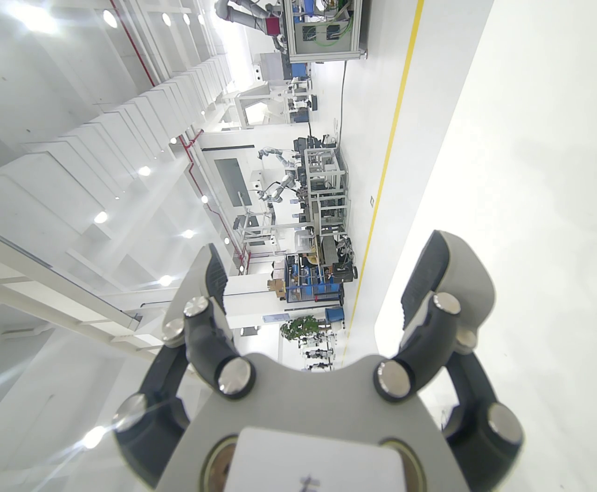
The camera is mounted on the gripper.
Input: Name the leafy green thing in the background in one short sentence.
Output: It is a plant.
Input: Tell me the distance from the viewpoint to the surface at (499, 230). Reply in plain English.
Output: The camera sees the surface at (499, 230) at a depth of 0.24 m.
Input: whats closer to the camera the surface at (106, 362) or the spot located at (536, 139)
Reply in plain English.
Output: Looking at the surface at (106, 362) and the spot located at (536, 139), what sits nearer the lens is the spot located at (536, 139).
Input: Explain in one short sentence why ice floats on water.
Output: Ice floats because it is less dense than liquid water.
Input: How far away does the surface at (78, 119) sit from the point where this was shot? Reply in plain English.
Output: The surface at (78, 119) appears at a camera distance of 2.95 m.
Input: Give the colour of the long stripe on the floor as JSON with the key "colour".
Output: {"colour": "yellow"}
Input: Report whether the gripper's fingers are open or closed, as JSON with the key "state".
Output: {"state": "open"}
